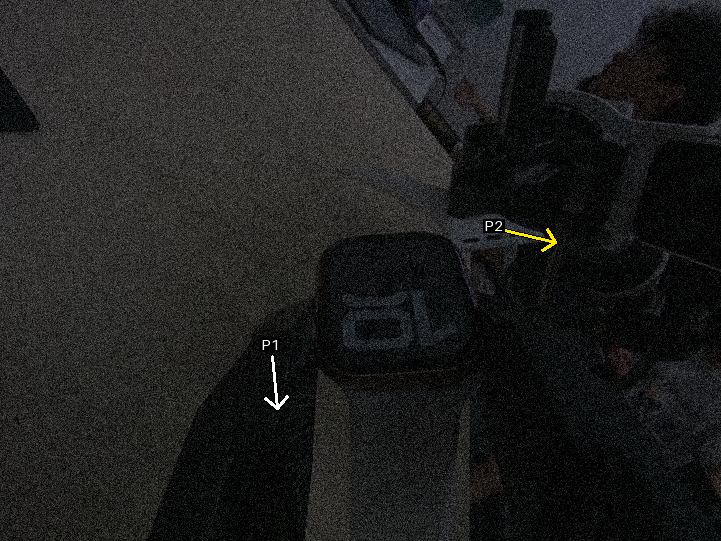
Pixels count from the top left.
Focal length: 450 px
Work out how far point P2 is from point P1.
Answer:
0.152 metres.
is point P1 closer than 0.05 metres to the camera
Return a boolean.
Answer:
False
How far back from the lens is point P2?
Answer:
0.180 metres.
